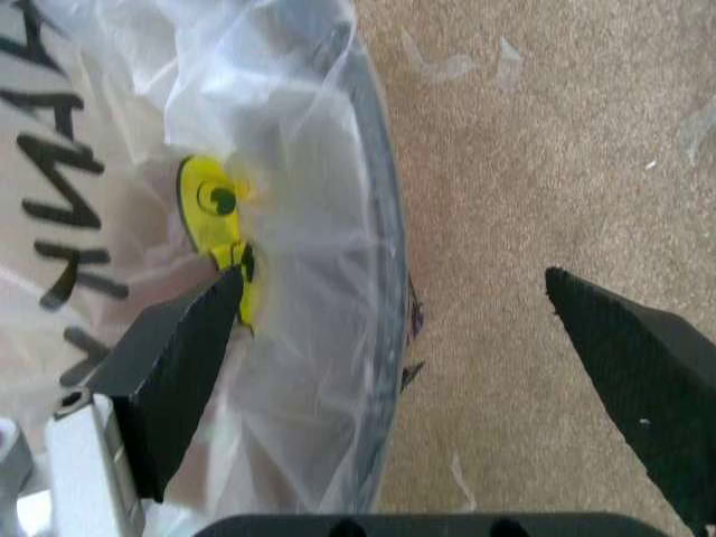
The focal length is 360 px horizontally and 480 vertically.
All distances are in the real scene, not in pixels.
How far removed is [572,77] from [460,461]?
0.934ft

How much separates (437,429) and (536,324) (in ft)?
0.373

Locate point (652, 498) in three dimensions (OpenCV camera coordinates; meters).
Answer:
(0.245, 0.139, 0.295)

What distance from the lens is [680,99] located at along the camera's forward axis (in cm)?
31.5

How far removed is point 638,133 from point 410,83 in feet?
0.684

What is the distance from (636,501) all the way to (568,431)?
6.3 centimetres

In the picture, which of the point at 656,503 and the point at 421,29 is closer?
the point at 656,503

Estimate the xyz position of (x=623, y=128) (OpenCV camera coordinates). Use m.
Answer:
(0.242, -0.097, 0.323)

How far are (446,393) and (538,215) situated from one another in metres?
0.149

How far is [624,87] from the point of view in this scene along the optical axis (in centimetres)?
32.5

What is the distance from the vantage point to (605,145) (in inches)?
12.83

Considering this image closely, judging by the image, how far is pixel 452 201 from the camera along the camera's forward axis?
1.156 feet

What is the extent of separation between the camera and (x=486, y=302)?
33.8cm

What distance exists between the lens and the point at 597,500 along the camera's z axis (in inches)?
11.87

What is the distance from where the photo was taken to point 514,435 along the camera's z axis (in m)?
0.320

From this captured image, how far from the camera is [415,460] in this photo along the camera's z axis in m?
0.337

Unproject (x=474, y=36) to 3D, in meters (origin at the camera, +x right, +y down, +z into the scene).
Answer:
(0.119, -0.173, 0.355)

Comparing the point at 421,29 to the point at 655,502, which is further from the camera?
the point at 421,29

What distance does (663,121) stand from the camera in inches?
12.46

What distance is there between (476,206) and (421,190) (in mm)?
53
